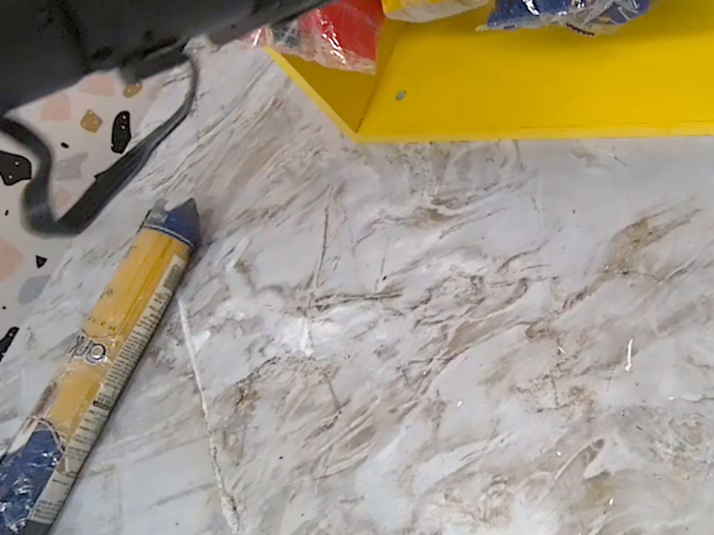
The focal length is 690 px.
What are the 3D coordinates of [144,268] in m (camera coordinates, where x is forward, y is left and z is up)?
(0.634, 0.158, -0.001)

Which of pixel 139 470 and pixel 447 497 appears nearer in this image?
pixel 447 497

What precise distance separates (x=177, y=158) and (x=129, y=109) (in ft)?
0.616

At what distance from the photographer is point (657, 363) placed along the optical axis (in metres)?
0.348

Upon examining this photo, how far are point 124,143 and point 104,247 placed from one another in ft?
0.637

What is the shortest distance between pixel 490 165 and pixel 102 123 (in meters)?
0.549

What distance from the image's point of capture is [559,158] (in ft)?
1.506

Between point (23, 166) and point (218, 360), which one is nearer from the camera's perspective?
point (218, 360)

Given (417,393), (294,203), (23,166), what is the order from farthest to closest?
(23,166) → (294,203) → (417,393)

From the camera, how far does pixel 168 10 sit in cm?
22.0

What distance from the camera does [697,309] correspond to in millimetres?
346

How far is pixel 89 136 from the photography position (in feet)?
2.925

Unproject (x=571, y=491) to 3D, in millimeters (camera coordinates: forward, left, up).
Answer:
(348, -113, -113)

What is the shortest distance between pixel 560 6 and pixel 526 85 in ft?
0.688

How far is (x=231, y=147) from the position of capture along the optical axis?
0.712m

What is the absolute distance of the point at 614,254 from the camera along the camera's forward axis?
396mm

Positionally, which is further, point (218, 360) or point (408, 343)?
point (218, 360)

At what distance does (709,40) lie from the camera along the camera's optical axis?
0.412 meters

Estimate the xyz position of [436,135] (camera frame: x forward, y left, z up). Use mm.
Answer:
(532, -63, 94)

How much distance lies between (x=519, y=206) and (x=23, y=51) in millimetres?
318

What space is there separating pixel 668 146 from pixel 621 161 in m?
0.032

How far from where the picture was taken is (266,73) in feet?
2.446

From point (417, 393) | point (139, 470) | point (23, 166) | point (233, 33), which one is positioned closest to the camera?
point (233, 33)
